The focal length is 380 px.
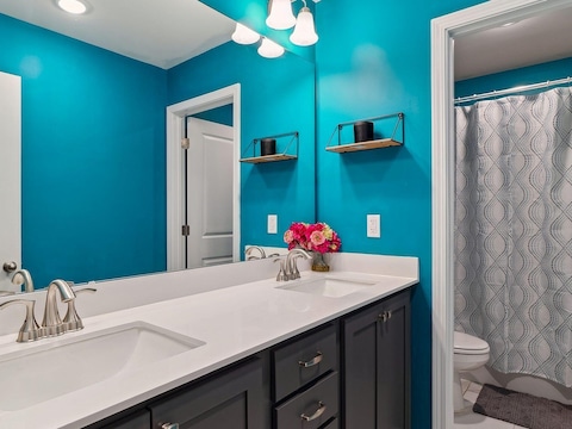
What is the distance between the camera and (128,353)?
3.48 ft

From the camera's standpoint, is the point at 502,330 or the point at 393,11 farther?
the point at 502,330

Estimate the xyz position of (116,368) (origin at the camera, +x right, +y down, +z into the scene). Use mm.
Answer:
(-474, 430, 1020)

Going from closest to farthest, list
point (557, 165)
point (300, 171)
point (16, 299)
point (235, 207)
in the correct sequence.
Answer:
point (16, 299), point (235, 207), point (300, 171), point (557, 165)

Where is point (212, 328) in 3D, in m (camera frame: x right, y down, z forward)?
(-0.21, 0.32, 1.06)

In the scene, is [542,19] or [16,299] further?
[542,19]

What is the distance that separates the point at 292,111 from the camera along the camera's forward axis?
6.78 ft

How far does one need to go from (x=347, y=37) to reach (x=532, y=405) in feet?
8.16

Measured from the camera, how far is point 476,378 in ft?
9.30

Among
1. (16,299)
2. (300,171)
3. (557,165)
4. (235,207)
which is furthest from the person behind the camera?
(557,165)

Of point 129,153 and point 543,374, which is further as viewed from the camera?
point 543,374

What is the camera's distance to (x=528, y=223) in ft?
8.51

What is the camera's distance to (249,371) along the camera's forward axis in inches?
35.9

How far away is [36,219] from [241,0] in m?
1.33

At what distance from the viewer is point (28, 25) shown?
1.02 metres

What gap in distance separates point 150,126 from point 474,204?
2.33 meters

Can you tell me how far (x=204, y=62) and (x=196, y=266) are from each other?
84 cm

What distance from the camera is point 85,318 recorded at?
3.65 feet

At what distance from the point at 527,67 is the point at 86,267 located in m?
3.31

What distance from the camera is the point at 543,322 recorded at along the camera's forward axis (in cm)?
256

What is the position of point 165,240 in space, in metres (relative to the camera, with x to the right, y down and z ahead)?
(-0.46, 0.10, 1.39)

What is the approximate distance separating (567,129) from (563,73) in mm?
687

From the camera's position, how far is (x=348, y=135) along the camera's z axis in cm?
204
